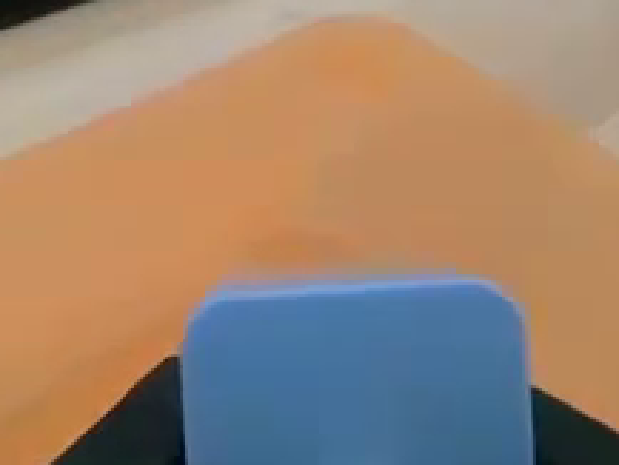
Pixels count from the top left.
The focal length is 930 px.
I'm wondering how far the point at x=47, y=129 is from the light blue adapter seen at x=357, y=452. (in inches) Digits only.
Answer: 9.2
I'm wondering how far the point at x=98, y=87 is from the point at x=355, y=61. (in inches) Digits only.
Answer: 3.8
I'm wondering how far the point at x=172, y=420 is from the point at x=7, y=377. (in inches) Digits only.
Answer: 5.6
I'm wondering how far the point at x=500, y=215 is from the point at x=380, y=289. (in inches) Digits only.
Answer: 9.0
camera to the point at x=380, y=289 distance pls
(in inches) Digits only.
Answer: 3.1
Is the point at x=98, y=87 at a shallower depth than the light blue adapter seen at x=357, y=452?
Answer: no
Checking: how far is the point at x=500, y=215 from my camera right now (inches)? Digits only.
Answer: 11.8
